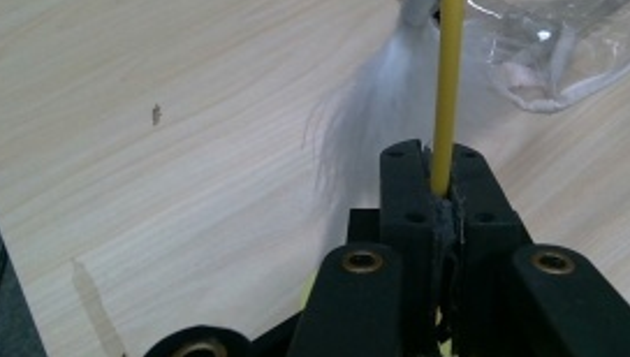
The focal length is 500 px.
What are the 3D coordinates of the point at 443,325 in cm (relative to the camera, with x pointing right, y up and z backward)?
(2.4, -2.7, -9.0)

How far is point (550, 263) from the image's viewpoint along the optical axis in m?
0.073

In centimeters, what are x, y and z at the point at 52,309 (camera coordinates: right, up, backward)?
(-14.7, -7.4, -31.0)

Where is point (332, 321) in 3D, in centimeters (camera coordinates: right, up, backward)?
(0.2, -1.7, -6.3)

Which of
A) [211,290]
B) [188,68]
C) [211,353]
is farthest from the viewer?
[188,68]

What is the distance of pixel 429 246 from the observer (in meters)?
0.084

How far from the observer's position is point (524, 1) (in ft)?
1.173

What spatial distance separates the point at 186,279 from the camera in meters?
0.308

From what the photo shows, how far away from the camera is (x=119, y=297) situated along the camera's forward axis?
1.012 feet

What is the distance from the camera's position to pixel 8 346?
3.080ft

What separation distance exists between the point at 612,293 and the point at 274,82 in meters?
0.311

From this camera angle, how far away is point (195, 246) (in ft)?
1.034

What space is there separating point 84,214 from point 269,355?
0.293 meters

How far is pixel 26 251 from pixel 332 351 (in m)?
0.318

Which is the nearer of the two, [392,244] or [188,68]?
[392,244]

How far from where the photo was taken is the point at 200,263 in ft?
1.021

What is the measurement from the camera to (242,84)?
357 mm

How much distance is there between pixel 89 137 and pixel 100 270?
91 mm

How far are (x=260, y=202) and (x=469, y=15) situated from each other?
19.9 cm

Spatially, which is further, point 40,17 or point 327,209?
point 40,17

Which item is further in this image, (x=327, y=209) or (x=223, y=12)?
(x=223, y=12)

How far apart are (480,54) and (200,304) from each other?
0.802 ft

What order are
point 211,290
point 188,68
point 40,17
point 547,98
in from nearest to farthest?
1. point 547,98
2. point 211,290
3. point 188,68
4. point 40,17
